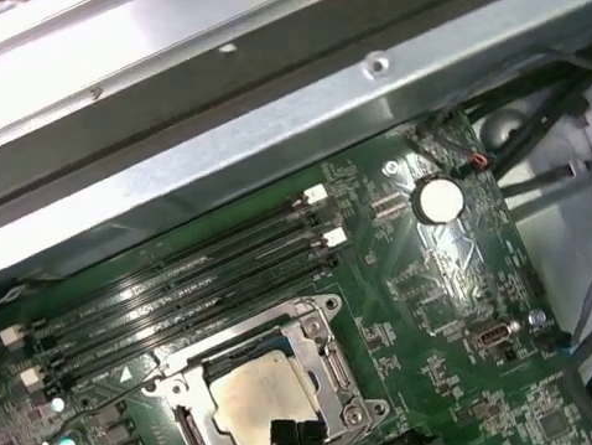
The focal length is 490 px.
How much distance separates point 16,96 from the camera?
0.815 ft

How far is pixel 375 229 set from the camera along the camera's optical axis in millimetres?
235

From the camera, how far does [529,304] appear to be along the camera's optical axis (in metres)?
0.240

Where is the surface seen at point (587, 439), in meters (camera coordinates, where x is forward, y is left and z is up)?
(0.240, -0.142, -0.106)

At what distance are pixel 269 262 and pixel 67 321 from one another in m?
0.098

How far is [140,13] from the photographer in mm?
255

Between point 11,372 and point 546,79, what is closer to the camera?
point 11,372

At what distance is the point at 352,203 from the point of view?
0.770 feet

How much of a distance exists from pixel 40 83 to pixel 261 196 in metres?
0.132

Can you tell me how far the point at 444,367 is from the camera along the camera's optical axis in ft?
0.773

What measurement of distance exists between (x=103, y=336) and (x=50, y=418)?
48 mm

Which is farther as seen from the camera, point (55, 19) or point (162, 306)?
point (55, 19)

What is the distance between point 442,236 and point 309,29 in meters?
0.173

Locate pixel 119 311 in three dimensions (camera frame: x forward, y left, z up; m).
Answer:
(0.222, 0.082, -0.041)

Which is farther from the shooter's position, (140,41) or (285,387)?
(140,41)

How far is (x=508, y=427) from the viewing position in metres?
0.237

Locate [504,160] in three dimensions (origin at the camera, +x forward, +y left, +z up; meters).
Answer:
(0.252, -0.103, 0.030)

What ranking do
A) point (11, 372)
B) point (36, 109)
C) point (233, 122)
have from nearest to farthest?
point (233, 122)
point (11, 372)
point (36, 109)

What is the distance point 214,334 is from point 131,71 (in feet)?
0.465

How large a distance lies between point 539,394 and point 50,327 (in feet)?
0.771

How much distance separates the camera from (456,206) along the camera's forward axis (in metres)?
0.233

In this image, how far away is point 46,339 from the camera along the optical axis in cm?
21.5

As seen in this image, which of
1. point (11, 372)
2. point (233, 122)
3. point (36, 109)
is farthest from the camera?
point (36, 109)
